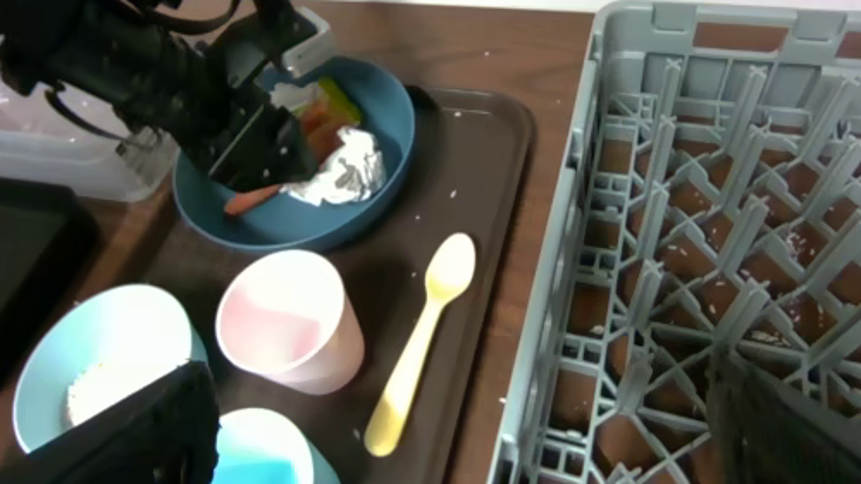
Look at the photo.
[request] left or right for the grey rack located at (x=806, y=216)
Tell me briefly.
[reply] Right, that's it.
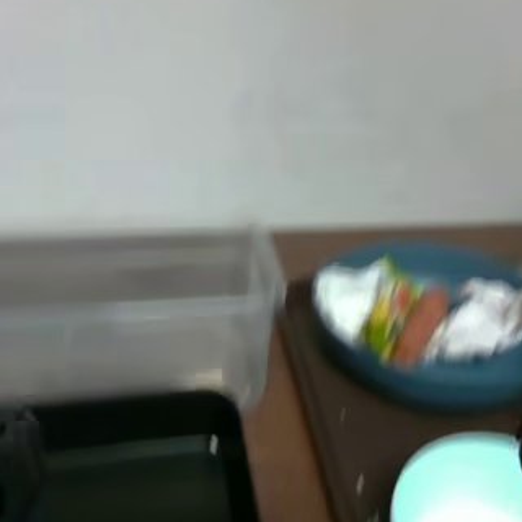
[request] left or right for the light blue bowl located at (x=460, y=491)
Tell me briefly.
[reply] Right, that's it.
